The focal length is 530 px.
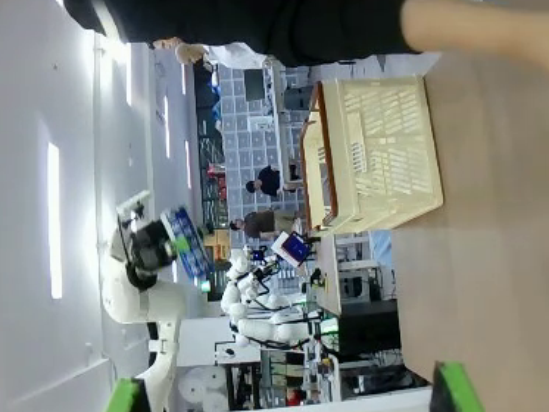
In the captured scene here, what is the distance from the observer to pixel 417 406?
76.53 inches

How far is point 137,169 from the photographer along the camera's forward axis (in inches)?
207.48

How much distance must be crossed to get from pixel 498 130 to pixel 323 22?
0.272 metres

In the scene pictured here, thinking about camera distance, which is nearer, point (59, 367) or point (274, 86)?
point (59, 367)

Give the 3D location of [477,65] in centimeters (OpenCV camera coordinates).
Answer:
(28.8, -19.9, 70.1)

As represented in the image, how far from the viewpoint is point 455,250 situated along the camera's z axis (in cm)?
86.3

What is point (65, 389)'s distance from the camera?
306.5cm

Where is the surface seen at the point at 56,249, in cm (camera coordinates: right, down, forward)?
(-139.9, 27.6, 322.5)

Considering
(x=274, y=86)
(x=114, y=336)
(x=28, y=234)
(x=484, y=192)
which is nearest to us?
(x=484, y=192)

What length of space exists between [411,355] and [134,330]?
3.884m

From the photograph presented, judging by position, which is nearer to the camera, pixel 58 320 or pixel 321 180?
pixel 321 180

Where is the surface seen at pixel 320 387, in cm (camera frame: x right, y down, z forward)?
(28.3, 110.8, 312.1)

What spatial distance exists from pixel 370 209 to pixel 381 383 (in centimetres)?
296.3

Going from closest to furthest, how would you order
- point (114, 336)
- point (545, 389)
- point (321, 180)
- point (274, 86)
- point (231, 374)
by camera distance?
point (545, 389) → point (321, 180) → point (114, 336) → point (231, 374) → point (274, 86)

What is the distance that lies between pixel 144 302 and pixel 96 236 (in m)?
3.129

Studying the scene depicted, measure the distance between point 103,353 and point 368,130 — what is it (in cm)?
348.6

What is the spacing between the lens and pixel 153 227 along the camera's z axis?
0.996 metres

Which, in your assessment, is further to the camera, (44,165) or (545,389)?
(44,165)

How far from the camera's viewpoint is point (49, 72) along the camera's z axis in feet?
10.843

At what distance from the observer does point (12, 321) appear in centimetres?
256.1

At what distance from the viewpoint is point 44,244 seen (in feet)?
10.043

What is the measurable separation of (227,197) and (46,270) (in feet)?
12.046

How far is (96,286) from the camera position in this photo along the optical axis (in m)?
3.870
